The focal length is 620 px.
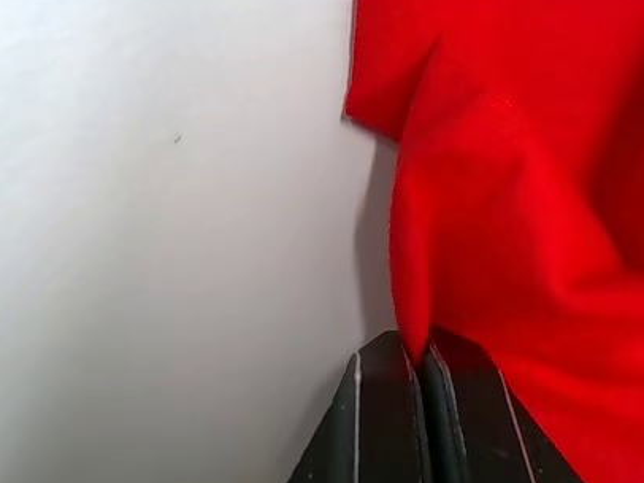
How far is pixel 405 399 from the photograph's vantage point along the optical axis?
0.07 m

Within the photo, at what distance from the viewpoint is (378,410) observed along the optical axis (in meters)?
0.07

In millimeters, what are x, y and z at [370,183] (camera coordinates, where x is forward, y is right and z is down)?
(103, 8, -9)

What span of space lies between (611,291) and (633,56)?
0.05 m

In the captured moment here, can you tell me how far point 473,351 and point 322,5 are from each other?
7.1 centimetres

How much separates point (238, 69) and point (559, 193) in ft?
0.20

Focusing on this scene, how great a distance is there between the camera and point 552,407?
9.2 cm

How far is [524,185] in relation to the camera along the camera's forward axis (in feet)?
0.31

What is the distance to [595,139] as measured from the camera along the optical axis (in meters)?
0.11

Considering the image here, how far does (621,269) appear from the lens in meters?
0.10

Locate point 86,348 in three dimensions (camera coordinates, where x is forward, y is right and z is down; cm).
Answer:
(9.6, -3.5, 1.6)

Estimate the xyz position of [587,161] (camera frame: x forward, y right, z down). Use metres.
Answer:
(0.107, 0.047, -0.014)

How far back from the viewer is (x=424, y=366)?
0.08 metres

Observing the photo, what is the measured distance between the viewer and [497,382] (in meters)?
0.07

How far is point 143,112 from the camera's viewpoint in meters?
0.11

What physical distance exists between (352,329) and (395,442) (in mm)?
34

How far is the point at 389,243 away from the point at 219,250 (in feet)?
0.09

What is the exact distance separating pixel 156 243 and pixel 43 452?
1.36 inches
